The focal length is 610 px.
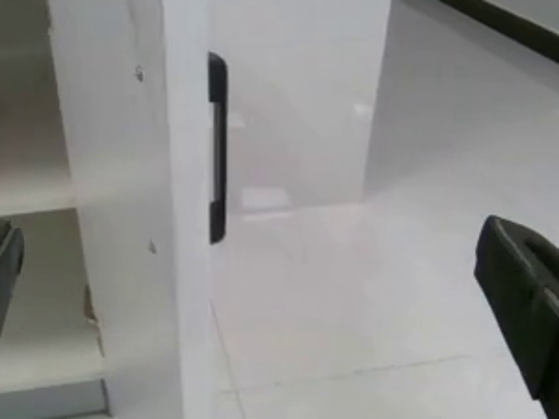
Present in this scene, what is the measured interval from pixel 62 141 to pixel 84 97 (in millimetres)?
346

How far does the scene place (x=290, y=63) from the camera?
49.81 inches

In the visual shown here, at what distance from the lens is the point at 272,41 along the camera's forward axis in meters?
1.233

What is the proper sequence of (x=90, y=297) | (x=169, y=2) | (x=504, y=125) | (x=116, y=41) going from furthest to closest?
(x=504, y=125) → (x=90, y=297) → (x=116, y=41) → (x=169, y=2)

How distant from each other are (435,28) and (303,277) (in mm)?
1468

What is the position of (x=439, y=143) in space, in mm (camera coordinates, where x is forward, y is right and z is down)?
(1589, 398, -159)

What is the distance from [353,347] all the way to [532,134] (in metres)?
0.926

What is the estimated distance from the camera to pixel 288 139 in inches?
53.46

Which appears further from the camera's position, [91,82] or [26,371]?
[26,371]

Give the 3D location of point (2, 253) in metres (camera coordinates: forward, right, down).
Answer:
(0.106, -0.050, 0.008)

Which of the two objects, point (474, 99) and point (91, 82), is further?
point (474, 99)

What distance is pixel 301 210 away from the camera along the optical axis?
4.341ft

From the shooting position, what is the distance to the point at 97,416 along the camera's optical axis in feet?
2.806

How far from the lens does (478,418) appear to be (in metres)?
0.930

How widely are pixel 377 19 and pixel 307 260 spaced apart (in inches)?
19.81

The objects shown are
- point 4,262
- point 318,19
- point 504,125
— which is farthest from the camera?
point 504,125

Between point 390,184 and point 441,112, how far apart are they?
1.340ft

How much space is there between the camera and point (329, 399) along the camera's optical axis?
36.46 inches

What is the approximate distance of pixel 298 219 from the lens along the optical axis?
128.9 cm

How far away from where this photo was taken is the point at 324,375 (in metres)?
0.968

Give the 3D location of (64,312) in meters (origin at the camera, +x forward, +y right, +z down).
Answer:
(0.856, -0.315, 0.153)

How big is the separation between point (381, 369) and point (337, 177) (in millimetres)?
567
